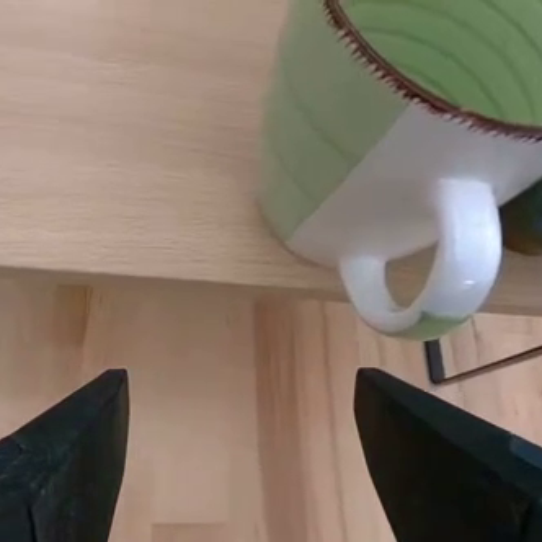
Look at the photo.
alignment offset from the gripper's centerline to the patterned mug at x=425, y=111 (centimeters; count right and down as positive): (3.9, -5.3)
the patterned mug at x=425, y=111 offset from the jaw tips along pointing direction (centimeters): 2.7
